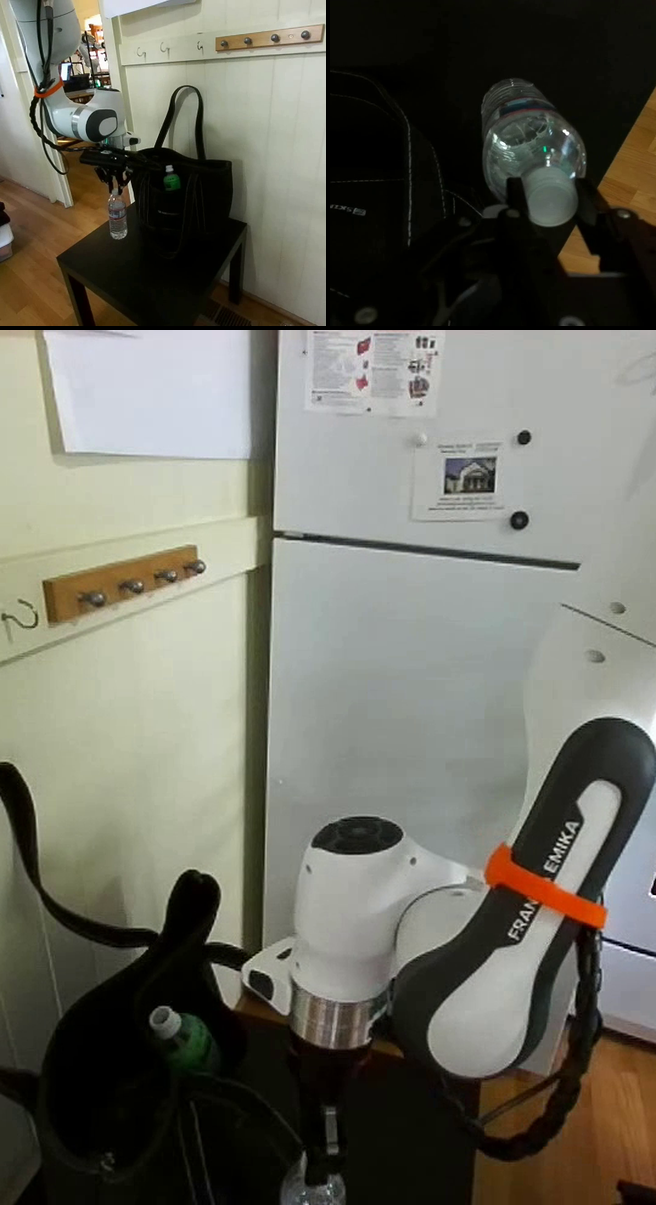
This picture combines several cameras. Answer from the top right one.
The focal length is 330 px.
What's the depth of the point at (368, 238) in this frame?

26.0 centimeters.

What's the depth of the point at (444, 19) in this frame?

36.1 centimeters.

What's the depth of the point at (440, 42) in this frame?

36.8 centimeters.

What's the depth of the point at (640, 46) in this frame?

39.5 centimeters.

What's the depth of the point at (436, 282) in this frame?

9.7 centimeters.

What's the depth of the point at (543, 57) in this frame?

38.7 centimeters.

